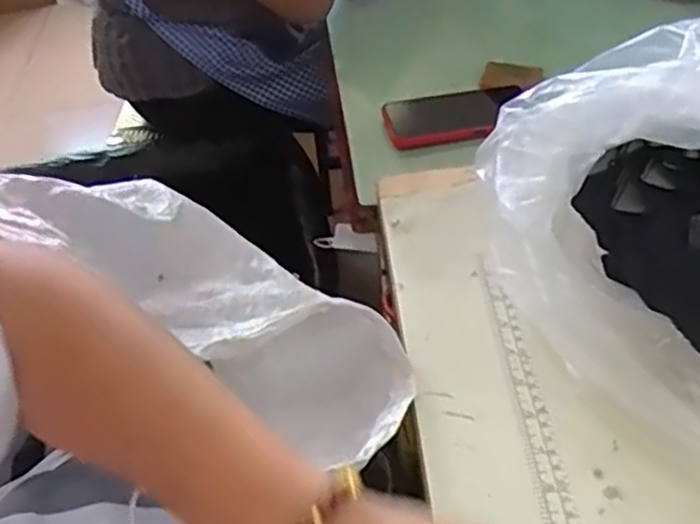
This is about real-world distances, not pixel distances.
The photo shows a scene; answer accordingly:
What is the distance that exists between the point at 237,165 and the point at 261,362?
1.905 feet

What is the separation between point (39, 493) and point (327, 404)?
0.254m

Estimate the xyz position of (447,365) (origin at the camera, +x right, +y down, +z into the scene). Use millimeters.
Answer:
(68, 72, 491)

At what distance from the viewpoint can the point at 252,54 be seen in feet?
3.451

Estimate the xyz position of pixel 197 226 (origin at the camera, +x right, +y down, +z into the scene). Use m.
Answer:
(-0.136, -0.032, 0.626)

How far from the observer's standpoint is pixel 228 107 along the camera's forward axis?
3.440 ft

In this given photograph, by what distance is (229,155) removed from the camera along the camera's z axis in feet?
3.423

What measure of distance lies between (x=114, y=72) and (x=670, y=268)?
34.62 inches

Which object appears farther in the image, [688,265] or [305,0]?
[305,0]

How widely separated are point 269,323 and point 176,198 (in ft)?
0.641

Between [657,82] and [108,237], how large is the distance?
1.481 ft

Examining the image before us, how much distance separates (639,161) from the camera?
51.2 cm

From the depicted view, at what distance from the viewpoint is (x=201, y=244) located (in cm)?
61.6

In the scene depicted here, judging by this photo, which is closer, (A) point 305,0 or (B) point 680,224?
(B) point 680,224

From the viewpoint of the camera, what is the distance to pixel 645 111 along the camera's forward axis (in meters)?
0.454

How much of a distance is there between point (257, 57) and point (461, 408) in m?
0.743

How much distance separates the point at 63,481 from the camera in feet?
1.885

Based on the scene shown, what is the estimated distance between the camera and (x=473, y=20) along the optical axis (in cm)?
97.0

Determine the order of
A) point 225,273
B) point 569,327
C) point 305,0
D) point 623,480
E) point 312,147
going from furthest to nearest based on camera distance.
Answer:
point 312,147 > point 305,0 > point 225,273 > point 569,327 > point 623,480

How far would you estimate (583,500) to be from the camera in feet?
1.370

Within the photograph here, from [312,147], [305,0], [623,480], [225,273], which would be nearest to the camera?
[623,480]

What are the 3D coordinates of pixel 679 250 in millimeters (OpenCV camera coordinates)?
(216, -8, 463)

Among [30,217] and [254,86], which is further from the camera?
[254,86]
